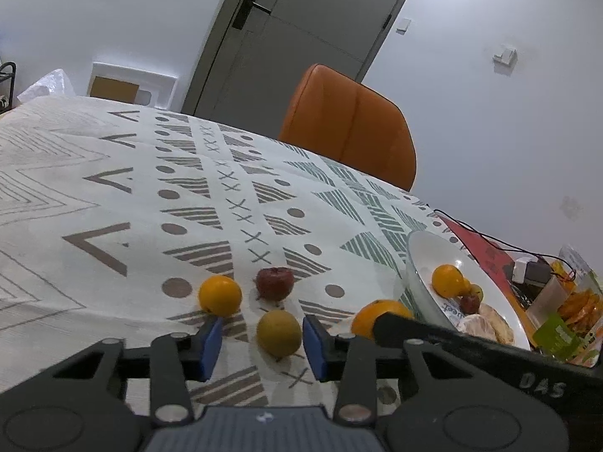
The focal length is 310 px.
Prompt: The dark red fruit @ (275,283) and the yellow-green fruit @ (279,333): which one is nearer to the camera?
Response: The nearer one is the yellow-green fruit.

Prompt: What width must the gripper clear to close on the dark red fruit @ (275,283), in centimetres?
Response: Somewhere near 2.5 cm.

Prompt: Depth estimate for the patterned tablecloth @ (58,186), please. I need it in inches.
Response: 7.8 in, roughly.

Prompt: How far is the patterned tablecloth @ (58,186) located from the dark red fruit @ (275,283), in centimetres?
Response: About 17.8 cm apart.

